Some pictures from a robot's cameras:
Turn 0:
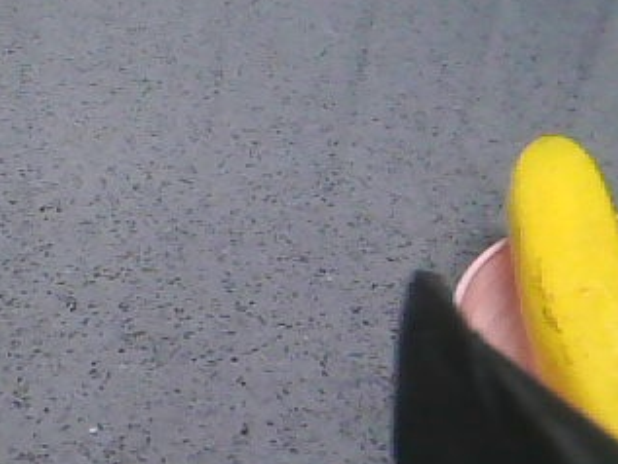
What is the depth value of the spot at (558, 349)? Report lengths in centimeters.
32.3
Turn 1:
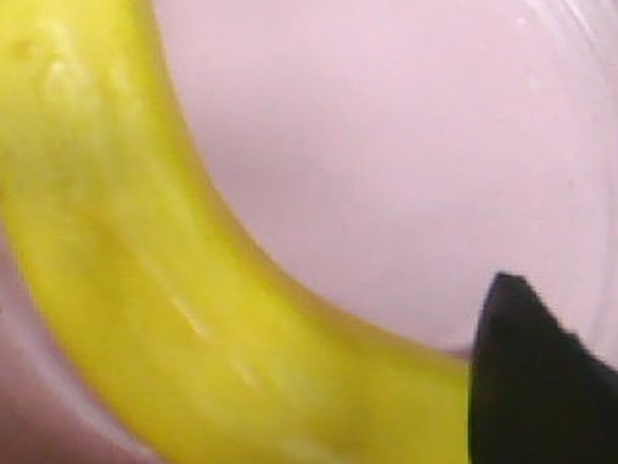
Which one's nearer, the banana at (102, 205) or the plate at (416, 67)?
banana
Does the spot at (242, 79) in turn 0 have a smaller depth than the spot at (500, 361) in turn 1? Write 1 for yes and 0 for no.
0
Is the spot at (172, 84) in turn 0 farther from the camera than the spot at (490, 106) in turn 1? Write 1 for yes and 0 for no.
1
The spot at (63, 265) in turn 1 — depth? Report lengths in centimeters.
15.6
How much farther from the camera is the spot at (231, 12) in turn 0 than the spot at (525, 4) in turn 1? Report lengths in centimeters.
36.3
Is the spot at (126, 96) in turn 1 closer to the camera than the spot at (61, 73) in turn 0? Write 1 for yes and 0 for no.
1
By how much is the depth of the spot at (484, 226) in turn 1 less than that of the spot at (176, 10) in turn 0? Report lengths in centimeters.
36.7
